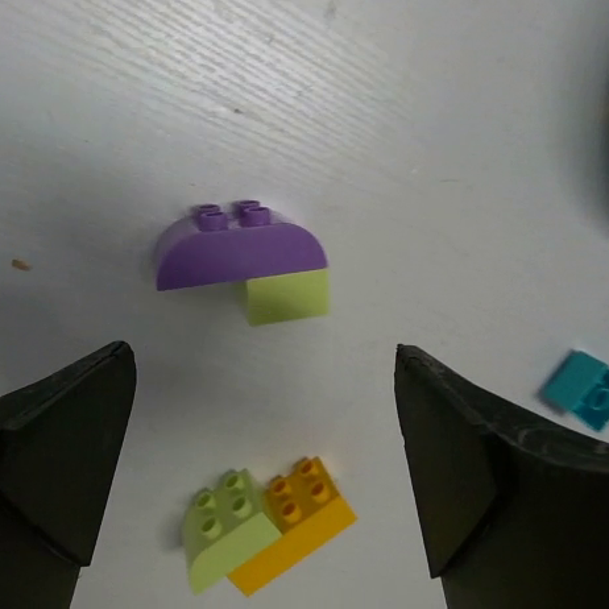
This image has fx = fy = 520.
**Suppose one were moved onto the camera's line of sight to the other, both keeping their distances. Which of the small teal brick at x=585, y=388 or the purple plastic brick at x=214, y=245 would do the blocking?**
The purple plastic brick

**If the photo is cropped starting at the upper edge, would the orange plastic brick at x=310, y=510 be removed before the small teal brick at x=585, y=388?**
No

**Suppose someone exchanges the positions of the orange plastic brick at x=310, y=510 and the purple plastic brick at x=214, y=245; where would the purple plastic brick at x=214, y=245 sit relative to the orange plastic brick at x=310, y=510 in the photo, left or right?**
Right

**Using a depth slice that isolates whichever of the small teal brick at x=585, y=388 and the purple plastic brick at x=214, y=245 is nearer, would the slice contain the purple plastic brick at x=214, y=245?**
Yes

**Suppose the picture is spun 180°: on which side of the small teal brick at x=585, y=388 does the purple plastic brick at x=214, y=245 land, left or right?**
Right

